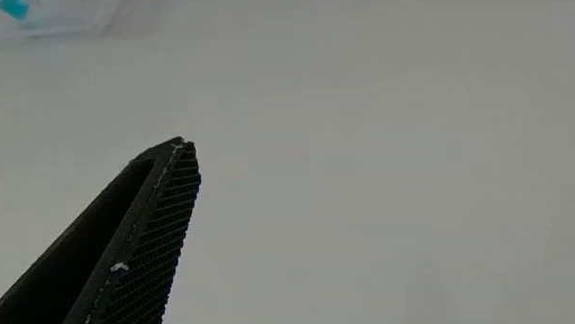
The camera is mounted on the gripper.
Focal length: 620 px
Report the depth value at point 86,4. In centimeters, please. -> 52.3 centimeters.
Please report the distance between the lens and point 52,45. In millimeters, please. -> 517 millimeters.
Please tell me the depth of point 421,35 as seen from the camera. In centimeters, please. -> 44.4 centimeters.
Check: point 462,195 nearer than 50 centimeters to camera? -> Yes.
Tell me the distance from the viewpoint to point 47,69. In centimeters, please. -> 48.8 centimeters.
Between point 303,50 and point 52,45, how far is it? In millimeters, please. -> 204 millimeters.
